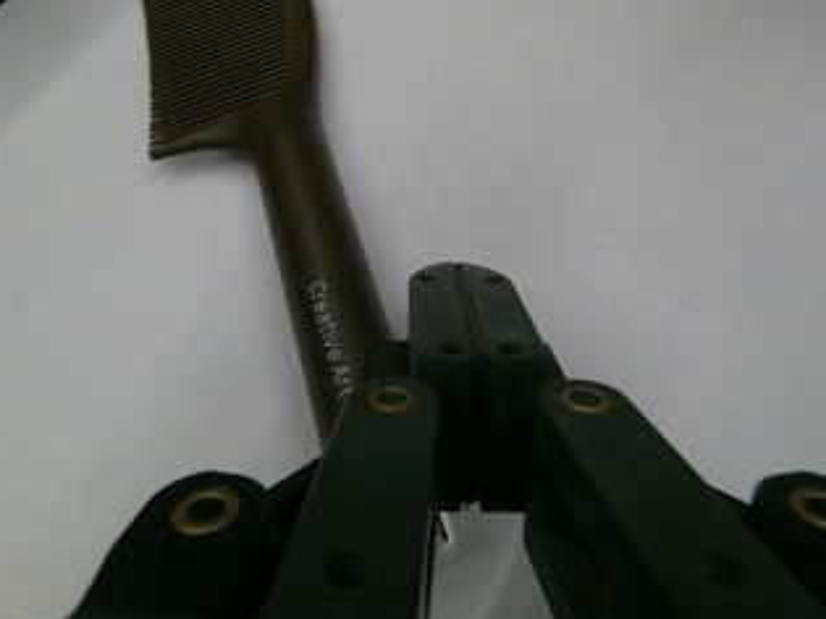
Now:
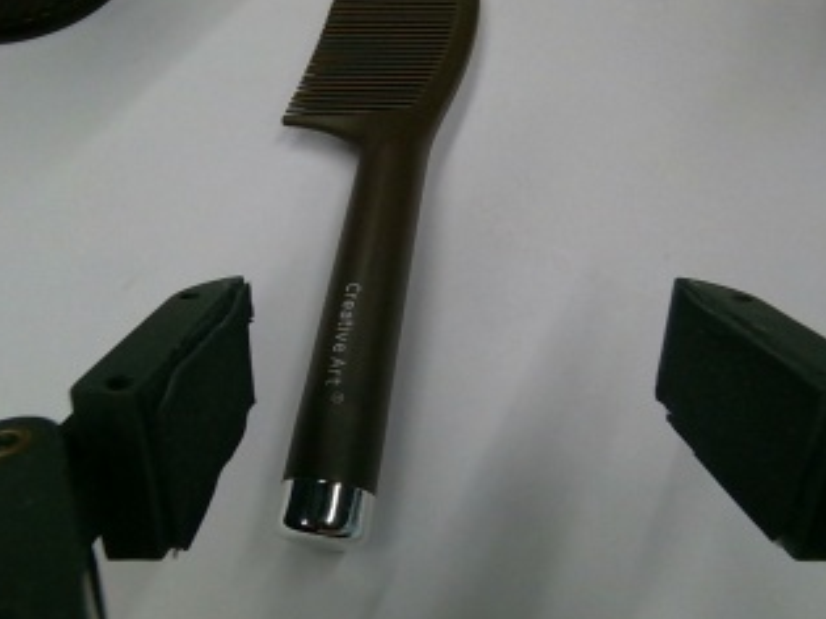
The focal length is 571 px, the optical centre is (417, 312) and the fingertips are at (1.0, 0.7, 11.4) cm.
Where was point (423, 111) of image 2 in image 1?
[296, 85]
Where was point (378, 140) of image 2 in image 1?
[266, 131]
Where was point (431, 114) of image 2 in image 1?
[306, 83]
